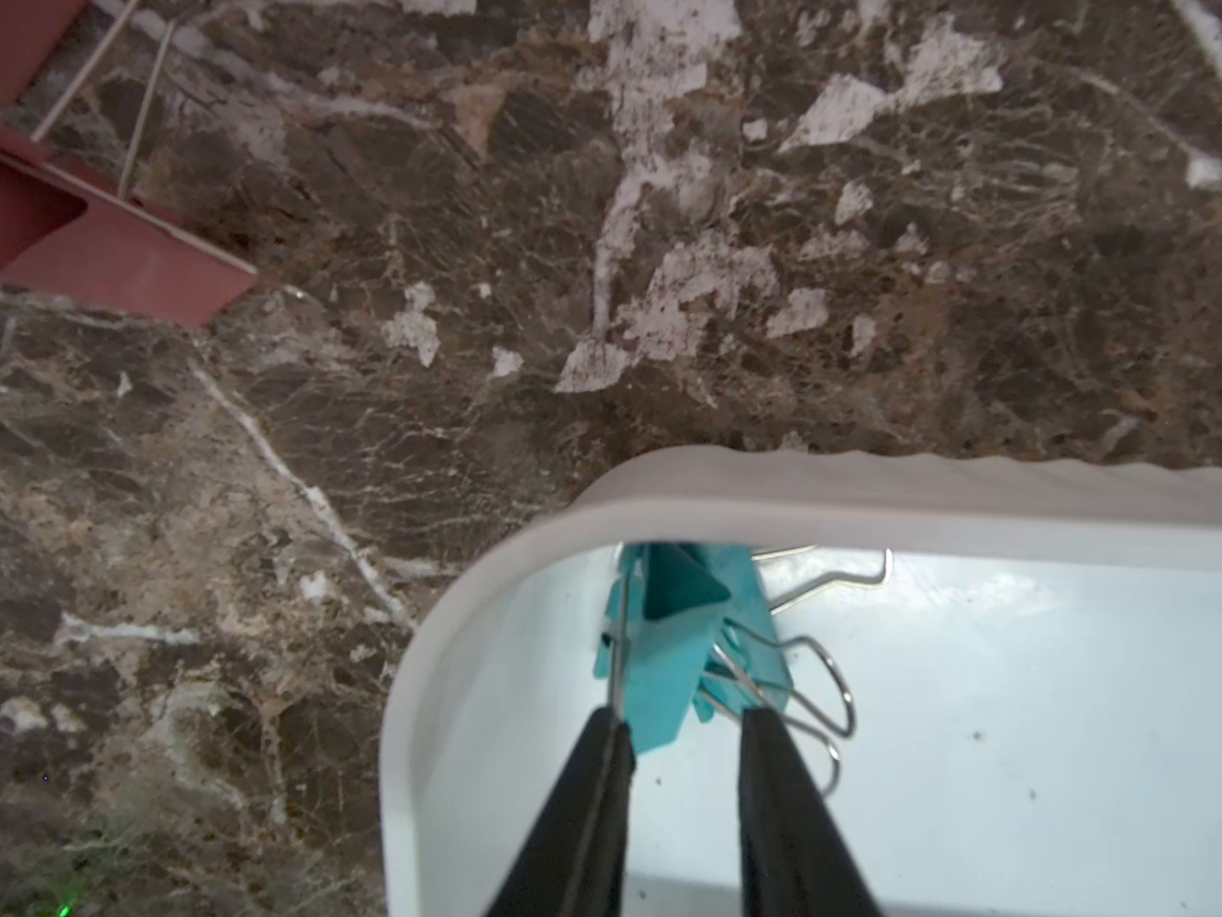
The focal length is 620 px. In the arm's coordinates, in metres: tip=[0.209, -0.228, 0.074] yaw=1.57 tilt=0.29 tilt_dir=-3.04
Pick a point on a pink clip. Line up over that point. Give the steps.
Pink clip: pixel (72, 241)
Spot straight below the gripper: (693, 553)
Gap right in the picture ~ -0.112 m
Gap up in the picture ~ 0.073 m
Picture right, in the arm's axes = (cos(yaw), sin(yaw)) = (cos(1.57), sin(1.57)) = (0.001, 1.000)
Picture up, in the arm's axes = (-sin(yaw), cos(yaw)) = (-1.000, 0.001)
Move = gap right * picture right + gap up * picture up = -0.112 * (0.001, 1.000) + 0.073 * (-1.000, 0.001) = (-0.073, -0.112) m
Target = tip + move = (0.209, -0.228) + (-0.073, -0.112) = (0.136, -0.340) m
Distance to move = sqrt((-0.073)**2 + (-0.112)**2) = 0.134 m
Lined up to begin with (within 0.02 m)? 0.134 >= 0.02, so no
